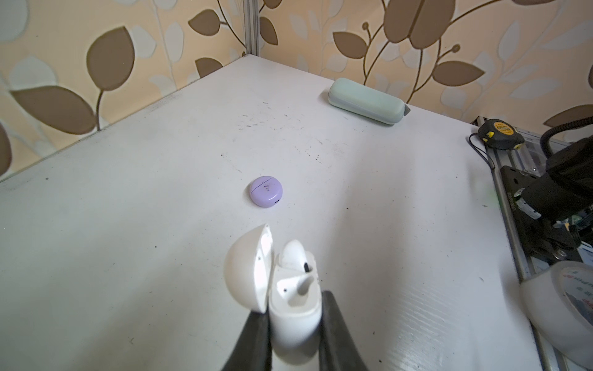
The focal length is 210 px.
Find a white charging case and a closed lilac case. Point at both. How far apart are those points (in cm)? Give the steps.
White charging case: pixel (295, 324), depth ~ 7.1 cm
Closed lilac case: pixel (266, 192), depth ~ 30.4 cm
Gap in the image plane ~ 5.6 cm
Depth gap = 30.4 - 7.1 = 23.3 cm
Total distance = sqrt(gap in the image plane**2 + depth gap**2) = sqrt(5.6**2 + 23.3**2) = 24.0 cm
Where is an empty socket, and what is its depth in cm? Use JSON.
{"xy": [300, 287], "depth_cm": 8.8}
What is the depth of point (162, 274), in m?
0.24
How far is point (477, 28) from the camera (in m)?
0.48
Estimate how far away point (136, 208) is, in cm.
29.1
